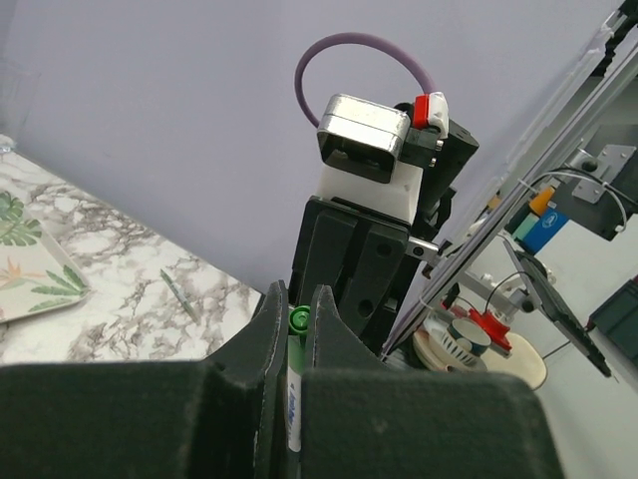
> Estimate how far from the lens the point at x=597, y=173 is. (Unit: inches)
28.5 in
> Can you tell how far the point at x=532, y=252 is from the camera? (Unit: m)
3.465 m
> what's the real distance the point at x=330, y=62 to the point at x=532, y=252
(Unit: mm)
3309 mm
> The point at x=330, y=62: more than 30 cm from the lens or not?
Yes
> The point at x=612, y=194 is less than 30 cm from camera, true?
No
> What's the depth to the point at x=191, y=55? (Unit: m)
0.771 m
